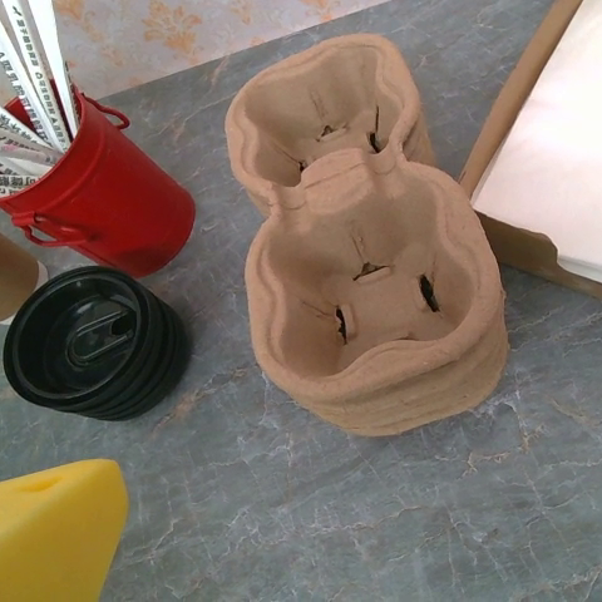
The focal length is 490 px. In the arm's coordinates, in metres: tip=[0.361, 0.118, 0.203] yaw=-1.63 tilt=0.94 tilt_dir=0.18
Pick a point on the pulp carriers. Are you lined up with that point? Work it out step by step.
Pulp carriers: at (368, 295)
Going straight down, the gripper lands at: (480, 512)
Gap right in the picture ≈ -0.038 m
Gap up in the picture ≈ 0.099 m
Picture right, in the arm's axes = (cos(yaw), sin(yaw)) = (cos(-1.63), sin(-1.63)) = (-0.059, -0.998)
Picture up, in the arm's axes = (-sin(yaw), cos(yaw)) = (0.998, -0.059)
Move = gap right × picture right + gap up × picture up = -0.038 × (-0.059, -0.998) + 0.099 × (0.998, -0.059) = (0.101, 0.032) m
New position = tip + move = (0.361, 0.118) + (0.101, 0.032) = (0.462, 0.150) m
Distance to move = √(0.101² + 0.032²) = 0.106 m
Lined up (within 0.02 m)? 0.106 ≥ 0.02, so no
